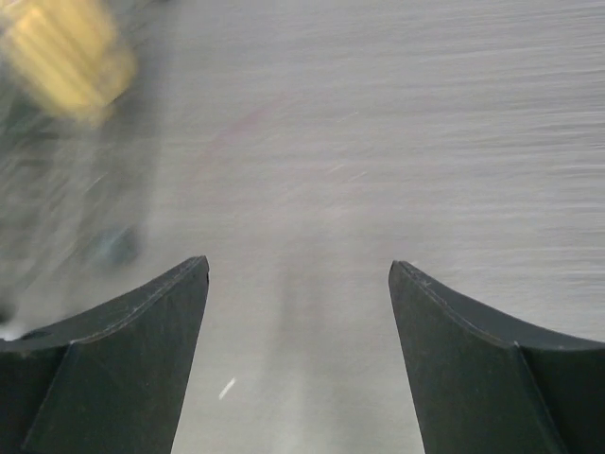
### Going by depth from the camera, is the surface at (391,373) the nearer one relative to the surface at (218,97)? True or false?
true

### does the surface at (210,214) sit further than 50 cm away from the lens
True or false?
false

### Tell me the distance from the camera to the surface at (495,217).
roughly 30 cm

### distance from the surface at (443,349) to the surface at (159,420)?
roughly 8 cm

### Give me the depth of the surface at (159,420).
roughly 10 cm

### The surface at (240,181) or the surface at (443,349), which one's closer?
the surface at (443,349)

